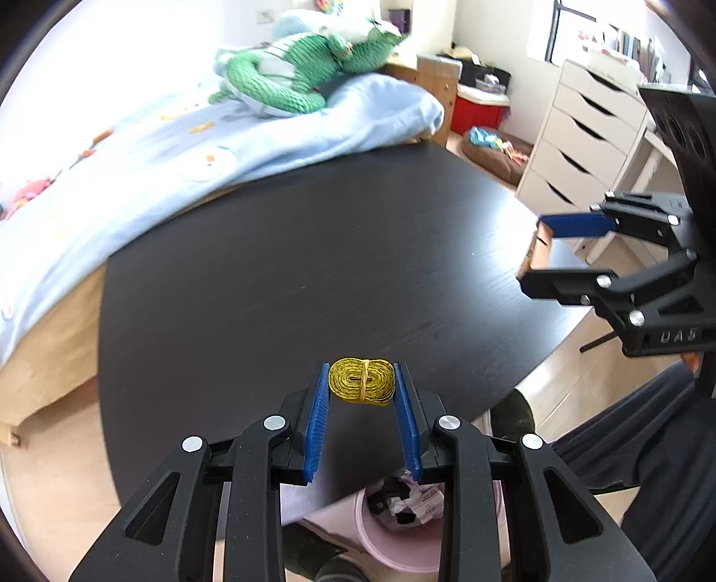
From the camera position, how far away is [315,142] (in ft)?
1.188

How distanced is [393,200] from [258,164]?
7.97 inches

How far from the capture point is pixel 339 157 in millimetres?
392

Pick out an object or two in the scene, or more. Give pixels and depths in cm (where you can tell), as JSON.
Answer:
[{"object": "dark round table", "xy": [278, 269], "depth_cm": 26.3}, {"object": "blanket-covered bed", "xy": [134, 179]}]

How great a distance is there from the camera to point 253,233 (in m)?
0.293

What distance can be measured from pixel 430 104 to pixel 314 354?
1.452 feet

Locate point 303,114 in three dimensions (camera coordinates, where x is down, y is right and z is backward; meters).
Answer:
(-0.323, -0.099, -0.383)

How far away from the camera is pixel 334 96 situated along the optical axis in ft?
1.412

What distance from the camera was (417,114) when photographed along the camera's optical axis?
0.376m

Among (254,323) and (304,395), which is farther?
(254,323)

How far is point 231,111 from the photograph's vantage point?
53.8 cm

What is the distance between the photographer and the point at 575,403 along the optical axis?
1.767 feet

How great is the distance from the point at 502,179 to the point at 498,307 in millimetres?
1133

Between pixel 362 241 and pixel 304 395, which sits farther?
pixel 362 241

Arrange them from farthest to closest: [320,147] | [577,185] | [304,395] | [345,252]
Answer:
[577,185], [320,147], [345,252], [304,395]

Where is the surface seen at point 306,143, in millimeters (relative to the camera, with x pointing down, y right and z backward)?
(-239, -82, -357)

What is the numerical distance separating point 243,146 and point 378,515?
671mm

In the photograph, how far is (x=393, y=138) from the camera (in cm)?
39.6
